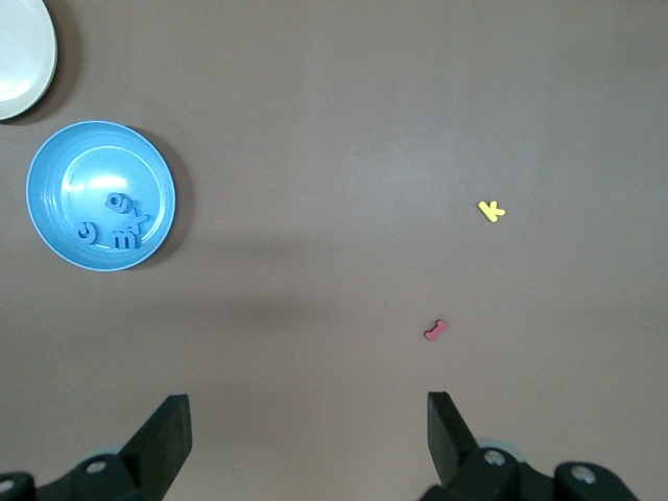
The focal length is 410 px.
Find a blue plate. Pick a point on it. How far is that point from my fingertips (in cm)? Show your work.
Where the fingertips would meet: at (309, 399), depth ≈ 16.4 cm
Blue plate: at (100, 195), depth ≈ 55.2 cm
Forward = object depth − fingertip depth = 55.2 − 16.4 = 38.8 cm
Right of the fingertips ≈ -31.3 cm
Down from the fingertips ≈ -13.7 cm
Distance = √(forward² + right² + down²) = √(38.8² + (-31.3)² + (-13.7)²) = 51.7 cm
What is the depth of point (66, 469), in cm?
60.3
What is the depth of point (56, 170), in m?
0.54
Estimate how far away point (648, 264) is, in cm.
56.2
